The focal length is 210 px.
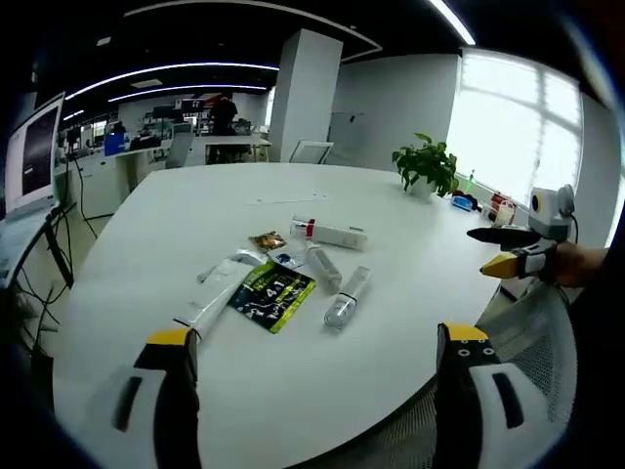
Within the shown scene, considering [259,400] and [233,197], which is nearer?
[259,400]

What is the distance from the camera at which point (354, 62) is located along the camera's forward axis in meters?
2.946

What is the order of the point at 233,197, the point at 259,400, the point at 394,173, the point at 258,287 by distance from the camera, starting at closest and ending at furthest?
the point at 259,400
the point at 258,287
the point at 233,197
the point at 394,173

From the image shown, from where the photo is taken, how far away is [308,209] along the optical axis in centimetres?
59.8

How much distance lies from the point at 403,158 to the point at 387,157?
2080 mm

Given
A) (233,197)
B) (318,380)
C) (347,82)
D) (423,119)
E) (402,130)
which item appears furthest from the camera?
(347,82)

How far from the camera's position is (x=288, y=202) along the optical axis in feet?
2.041

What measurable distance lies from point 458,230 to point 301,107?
2716 millimetres

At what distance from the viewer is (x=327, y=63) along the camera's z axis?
7.609 feet

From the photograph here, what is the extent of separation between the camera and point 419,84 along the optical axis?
2.077 metres

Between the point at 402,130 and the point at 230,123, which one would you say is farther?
the point at 230,123

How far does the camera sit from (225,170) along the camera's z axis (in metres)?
0.886

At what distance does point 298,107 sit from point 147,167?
7.044ft

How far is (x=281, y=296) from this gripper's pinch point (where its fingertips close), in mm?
179

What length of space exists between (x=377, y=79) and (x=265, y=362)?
12.569ft

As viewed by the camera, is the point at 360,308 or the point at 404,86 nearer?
the point at 360,308

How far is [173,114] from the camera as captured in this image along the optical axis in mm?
3653

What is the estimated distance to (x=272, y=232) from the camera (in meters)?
0.451

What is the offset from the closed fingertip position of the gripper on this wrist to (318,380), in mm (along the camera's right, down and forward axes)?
(4, 114, 64)

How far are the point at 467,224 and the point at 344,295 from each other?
85.1 cm

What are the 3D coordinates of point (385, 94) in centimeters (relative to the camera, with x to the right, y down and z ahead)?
(108.5, -222.0, 261.1)

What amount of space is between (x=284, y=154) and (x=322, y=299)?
286.4cm

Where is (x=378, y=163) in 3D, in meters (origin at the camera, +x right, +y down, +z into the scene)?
(0.968, -1.106, 3.030)

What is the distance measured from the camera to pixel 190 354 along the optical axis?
0.237 feet

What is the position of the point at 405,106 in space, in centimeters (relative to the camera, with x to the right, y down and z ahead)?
(128.5, -185.1, 237.3)

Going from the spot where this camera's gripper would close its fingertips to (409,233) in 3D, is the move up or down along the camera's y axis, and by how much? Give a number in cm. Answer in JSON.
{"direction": "up", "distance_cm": 5.2}

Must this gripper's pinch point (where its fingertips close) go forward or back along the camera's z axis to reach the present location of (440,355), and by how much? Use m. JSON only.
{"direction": "back", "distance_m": 0.050}
